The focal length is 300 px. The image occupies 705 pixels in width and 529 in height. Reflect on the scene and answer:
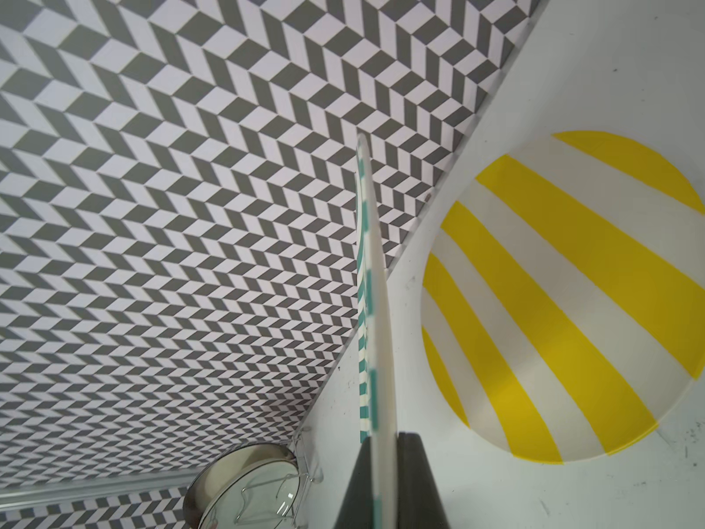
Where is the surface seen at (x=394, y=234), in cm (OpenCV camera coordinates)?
(6.2, -4.0, 43.2)

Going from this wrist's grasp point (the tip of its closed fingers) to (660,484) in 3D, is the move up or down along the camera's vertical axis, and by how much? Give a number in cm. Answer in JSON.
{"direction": "down", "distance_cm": 6.5}

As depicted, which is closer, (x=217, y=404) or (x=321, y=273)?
(x=321, y=273)

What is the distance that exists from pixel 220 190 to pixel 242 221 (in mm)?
45

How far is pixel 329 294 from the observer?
0.50 m

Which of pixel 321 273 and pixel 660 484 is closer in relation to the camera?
pixel 660 484

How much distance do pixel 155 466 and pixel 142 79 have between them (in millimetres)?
748

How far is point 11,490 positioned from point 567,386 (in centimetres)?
95.2

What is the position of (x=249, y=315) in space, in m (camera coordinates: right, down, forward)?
(-0.167, 0.078, 0.484)

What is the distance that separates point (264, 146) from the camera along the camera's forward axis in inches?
13.18

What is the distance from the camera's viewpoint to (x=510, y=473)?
0.23 metres

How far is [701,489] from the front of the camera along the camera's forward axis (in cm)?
14.8

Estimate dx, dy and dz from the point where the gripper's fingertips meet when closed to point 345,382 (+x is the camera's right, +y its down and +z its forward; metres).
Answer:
(-0.014, 0.139, 0.416)

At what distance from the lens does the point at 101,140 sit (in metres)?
0.29

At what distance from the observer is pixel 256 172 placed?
1.153 ft

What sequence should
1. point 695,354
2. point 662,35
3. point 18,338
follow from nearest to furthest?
point 695,354
point 662,35
point 18,338

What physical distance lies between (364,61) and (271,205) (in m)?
0.18

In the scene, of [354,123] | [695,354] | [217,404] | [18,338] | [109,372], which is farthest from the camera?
[217,404]

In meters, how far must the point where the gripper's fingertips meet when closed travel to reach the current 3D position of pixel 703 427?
0.20

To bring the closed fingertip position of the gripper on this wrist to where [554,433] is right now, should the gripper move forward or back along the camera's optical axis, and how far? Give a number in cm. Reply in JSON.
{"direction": "forward", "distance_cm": 11.5}

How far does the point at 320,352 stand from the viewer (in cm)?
58.3

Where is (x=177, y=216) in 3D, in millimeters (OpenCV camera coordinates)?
(-207, -53, 359)

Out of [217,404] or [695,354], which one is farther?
[217,404]

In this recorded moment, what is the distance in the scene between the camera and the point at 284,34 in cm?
27.8

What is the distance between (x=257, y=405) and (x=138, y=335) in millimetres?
285

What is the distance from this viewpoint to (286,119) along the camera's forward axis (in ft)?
1.06

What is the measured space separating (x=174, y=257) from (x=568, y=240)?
430mm
